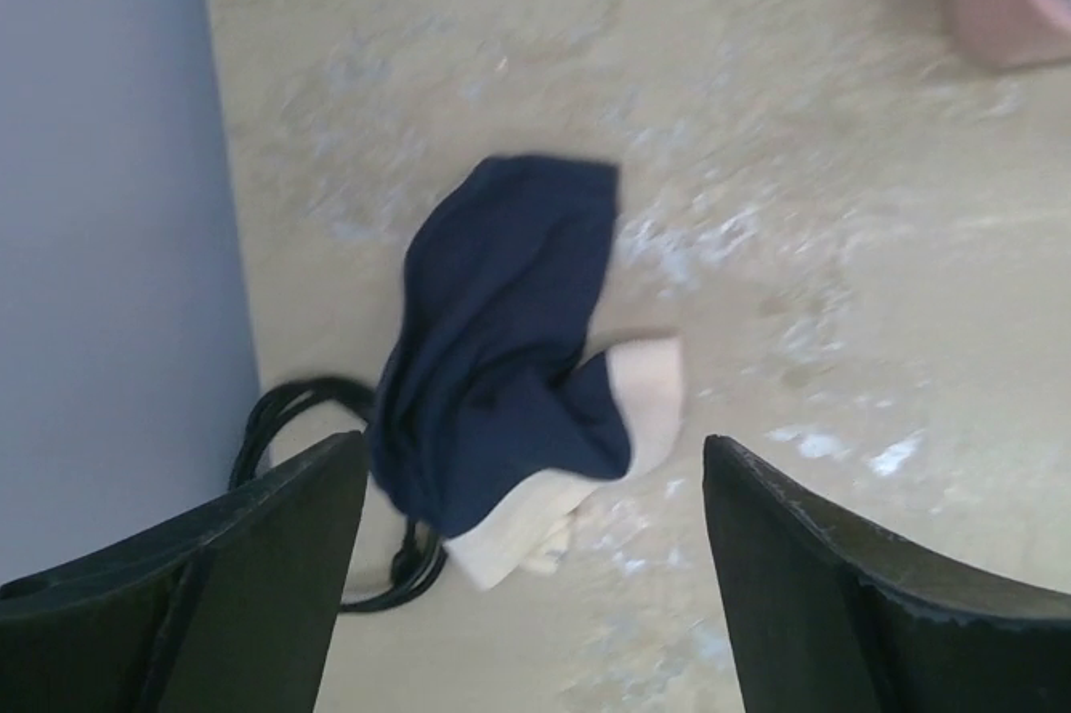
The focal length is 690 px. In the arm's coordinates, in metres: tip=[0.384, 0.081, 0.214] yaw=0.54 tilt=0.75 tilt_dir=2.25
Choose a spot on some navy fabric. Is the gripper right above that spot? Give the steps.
Navy fabric: at (494, 412)
Where the gripper would land: (598, 343)
Offset right in the picture ≈ -0.043 m
Offset up in the picture ≈ -0.027 m
Picture right, in the arm's axes = (cos(yaw), sin(yaw)) = (cos(0.54), sin(0.54)) = (0.858, 0.514)
Picture up, in the arm's axes = (-sin(yaw), cos(yaw)) = (-0.514, 0.858)
Move = offset right × picture right + offset up × picture up = -0.043 × (0.858, 0.514) + (-0.027) × (-0.514, 0.858) = (-0.023, -0.045) m
Target = tip + move = (0.384, 0.081) + (-0.023, -0.045) = (0.361, 0.036) m
Distance to move = √((-0.023)² + (-0.045)²) = 0.051 m
Lined up (within 0.02 m)? 0.051 ≥ 0.02, so no
